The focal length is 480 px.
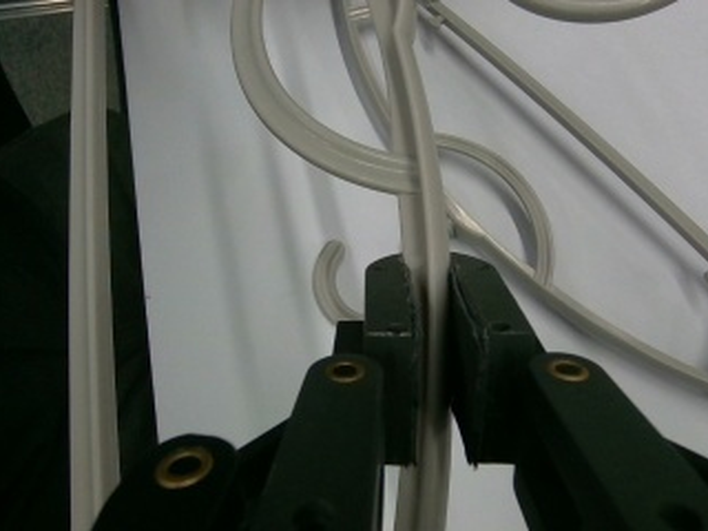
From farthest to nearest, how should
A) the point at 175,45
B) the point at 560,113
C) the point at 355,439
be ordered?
1. the point at 175,45
2. the point at 560,113
3. the point at 355,439

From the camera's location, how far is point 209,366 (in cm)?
23.5

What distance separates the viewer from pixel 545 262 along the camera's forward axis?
253mm

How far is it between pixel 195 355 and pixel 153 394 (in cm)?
2.5

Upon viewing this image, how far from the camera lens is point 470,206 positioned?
274 mm

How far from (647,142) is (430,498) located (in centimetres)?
29.6

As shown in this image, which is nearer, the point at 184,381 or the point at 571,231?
the point at 184,381

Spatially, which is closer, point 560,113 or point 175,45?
point 560,113

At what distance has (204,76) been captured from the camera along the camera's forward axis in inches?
12.04

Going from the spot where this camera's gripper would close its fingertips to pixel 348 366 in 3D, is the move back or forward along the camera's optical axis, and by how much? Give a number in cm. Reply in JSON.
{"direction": "back", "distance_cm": 4.0}

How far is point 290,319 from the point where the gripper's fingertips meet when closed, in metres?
0.143

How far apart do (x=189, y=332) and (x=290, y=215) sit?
0.266 ft

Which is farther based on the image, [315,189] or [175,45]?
[175,45]

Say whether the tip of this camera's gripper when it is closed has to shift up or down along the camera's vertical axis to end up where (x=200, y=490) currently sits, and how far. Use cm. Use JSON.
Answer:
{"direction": "down", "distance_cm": 1.8}

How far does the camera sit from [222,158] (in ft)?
0.926

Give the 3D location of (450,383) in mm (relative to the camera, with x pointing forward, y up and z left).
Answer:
(89, -22, -18)

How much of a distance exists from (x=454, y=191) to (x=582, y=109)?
0.112 metres

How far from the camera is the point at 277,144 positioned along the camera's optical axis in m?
0.287

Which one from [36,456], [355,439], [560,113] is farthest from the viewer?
[560,113]

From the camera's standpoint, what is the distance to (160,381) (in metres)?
0.231

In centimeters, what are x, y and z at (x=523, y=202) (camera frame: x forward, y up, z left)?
(26.9, 3.6, -9.7)

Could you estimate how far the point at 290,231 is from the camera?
26.5cm

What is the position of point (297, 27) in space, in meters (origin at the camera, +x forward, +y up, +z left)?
(0.324, 0.160, 0.037)

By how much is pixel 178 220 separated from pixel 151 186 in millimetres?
27

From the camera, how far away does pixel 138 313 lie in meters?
0.247

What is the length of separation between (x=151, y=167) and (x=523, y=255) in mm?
215

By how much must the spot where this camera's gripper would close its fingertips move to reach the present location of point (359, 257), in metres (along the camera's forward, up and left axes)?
(0.148, 0.011, 0.013)
